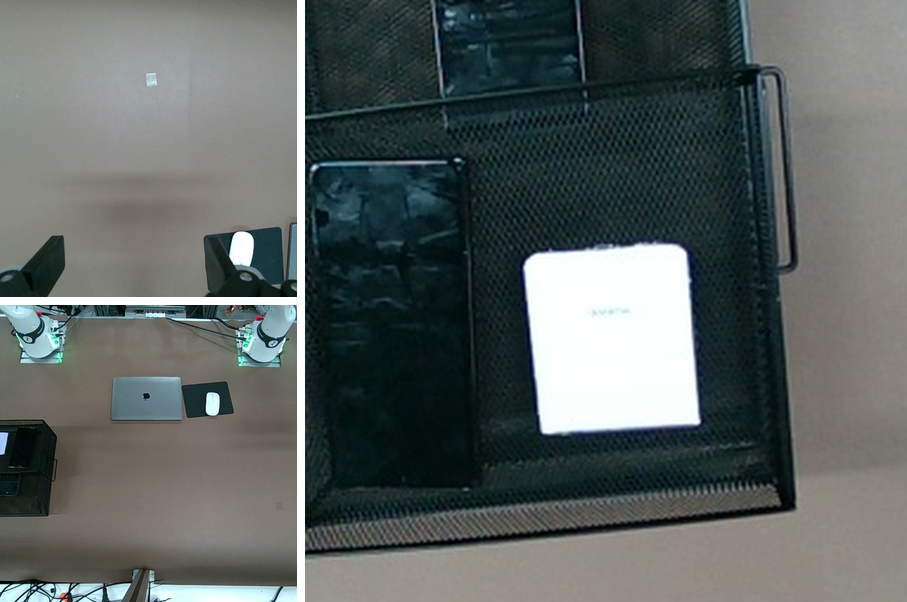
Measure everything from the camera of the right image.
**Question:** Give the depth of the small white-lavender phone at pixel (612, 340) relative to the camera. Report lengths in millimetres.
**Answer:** 413 mm

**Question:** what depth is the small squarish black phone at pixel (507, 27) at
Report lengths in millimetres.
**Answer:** 449 mm

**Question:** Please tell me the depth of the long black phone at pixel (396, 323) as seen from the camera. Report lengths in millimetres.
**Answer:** 425 mm

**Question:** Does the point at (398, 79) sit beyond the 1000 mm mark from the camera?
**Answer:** no

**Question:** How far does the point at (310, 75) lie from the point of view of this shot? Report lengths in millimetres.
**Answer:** 534 mm

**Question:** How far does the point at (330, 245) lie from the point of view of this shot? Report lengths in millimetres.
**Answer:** 421 mm

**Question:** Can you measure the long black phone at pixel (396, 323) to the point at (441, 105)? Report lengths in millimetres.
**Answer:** 102 mm

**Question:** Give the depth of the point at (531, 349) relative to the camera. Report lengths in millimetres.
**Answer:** 430 mm

